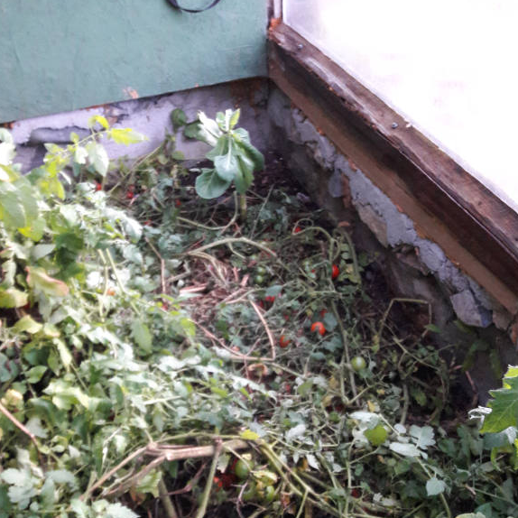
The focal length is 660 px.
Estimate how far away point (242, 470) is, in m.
1.354
